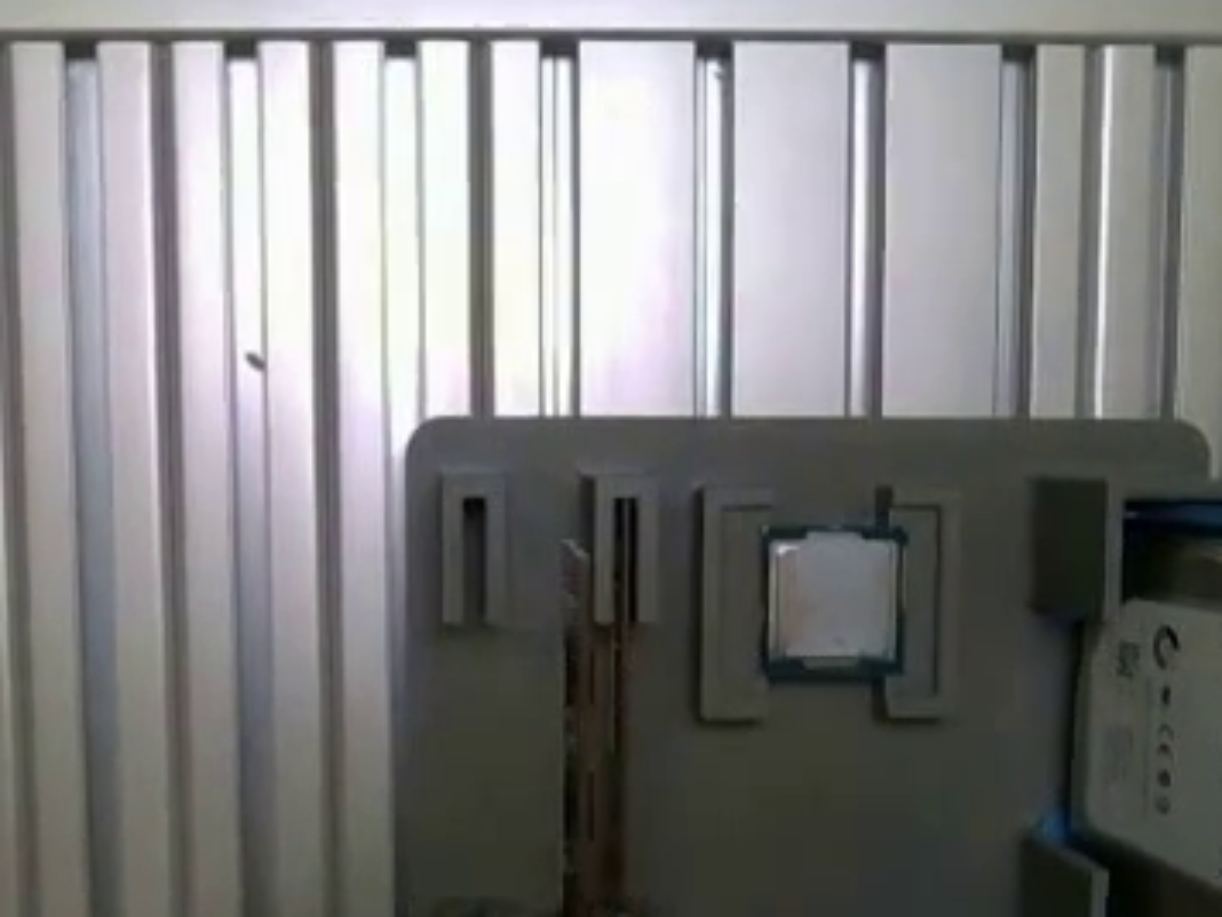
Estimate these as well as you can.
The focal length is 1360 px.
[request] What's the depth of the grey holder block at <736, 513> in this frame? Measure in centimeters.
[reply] Looks like 33.3 cm.
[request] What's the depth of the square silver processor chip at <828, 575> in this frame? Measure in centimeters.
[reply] Looks like 33.1 cm.
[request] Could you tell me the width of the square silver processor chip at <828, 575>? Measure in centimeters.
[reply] My estimate is 3.3 cm.
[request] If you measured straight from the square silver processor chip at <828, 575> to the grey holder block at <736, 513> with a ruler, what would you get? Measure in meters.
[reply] Approximately 0.027 m.
